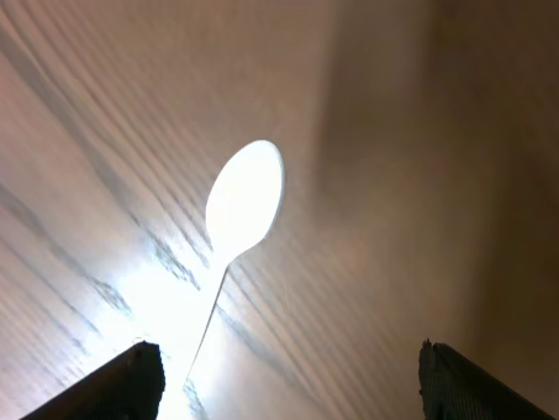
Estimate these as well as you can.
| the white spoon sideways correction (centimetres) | 2 left |
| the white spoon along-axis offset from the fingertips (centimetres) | 13 |
